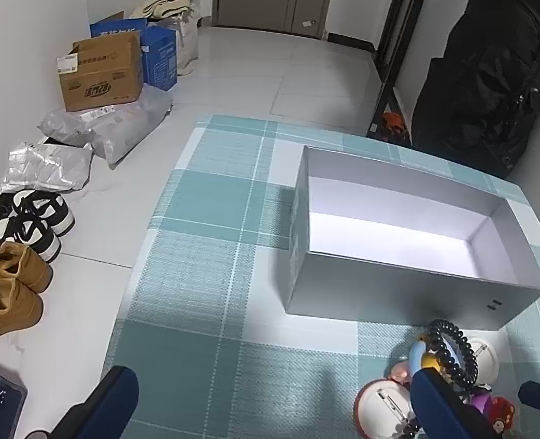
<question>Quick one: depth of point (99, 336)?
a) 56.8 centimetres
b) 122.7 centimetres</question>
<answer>a) 56.8 centimetres</answer>
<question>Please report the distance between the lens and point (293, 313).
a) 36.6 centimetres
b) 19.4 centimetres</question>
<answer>b) 19.4 centimetres</answer>
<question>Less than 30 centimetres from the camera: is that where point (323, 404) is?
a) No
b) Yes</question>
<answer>b) Yes</answer>
